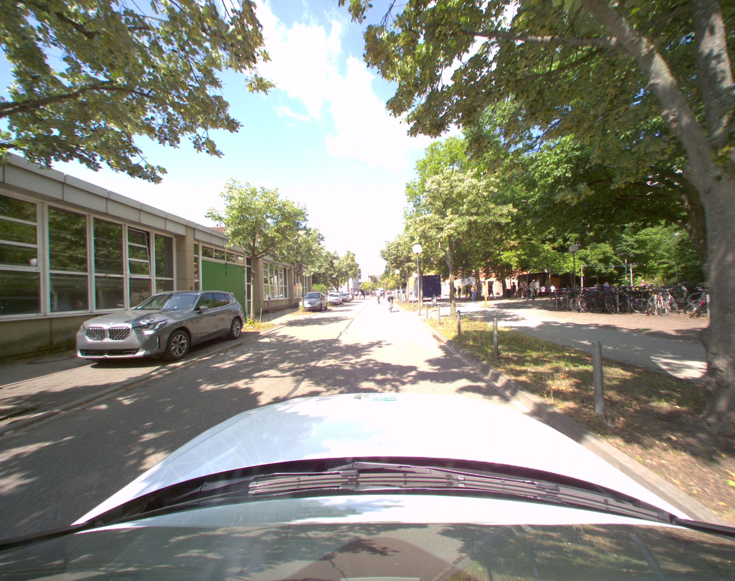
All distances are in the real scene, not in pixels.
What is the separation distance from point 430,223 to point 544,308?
9718mm

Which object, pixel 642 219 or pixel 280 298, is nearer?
pixel 642 219

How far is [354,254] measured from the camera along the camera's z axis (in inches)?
2106

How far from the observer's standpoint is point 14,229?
7016 millimetres

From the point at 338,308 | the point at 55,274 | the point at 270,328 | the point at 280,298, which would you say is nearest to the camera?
the point at 55,274

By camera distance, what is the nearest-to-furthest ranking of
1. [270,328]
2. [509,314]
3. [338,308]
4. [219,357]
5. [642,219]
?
[219,357] → [270,328] → [509,314] → [642,219] → [338,308]

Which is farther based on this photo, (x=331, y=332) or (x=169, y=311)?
(x=331, y=332)

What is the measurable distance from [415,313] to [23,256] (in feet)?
52.9

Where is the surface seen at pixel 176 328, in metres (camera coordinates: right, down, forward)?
(-4.60, 0.91, 6.44)

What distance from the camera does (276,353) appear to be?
23.5 ft

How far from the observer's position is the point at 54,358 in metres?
7.03

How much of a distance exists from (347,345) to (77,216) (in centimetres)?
895

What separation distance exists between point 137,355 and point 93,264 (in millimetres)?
5230

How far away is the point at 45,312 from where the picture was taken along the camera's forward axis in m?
7.40

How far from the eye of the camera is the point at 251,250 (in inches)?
468

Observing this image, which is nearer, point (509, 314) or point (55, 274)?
point (55, 274)

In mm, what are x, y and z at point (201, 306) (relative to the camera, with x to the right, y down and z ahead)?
(-4780, 485, 7677)

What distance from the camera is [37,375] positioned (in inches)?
218

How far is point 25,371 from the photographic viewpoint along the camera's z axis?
5885 mm

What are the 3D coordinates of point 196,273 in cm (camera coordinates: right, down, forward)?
(-882, -79, 1375)

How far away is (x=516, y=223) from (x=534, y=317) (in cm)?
962

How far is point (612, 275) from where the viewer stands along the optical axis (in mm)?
28753

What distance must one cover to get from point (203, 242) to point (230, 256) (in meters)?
6.86
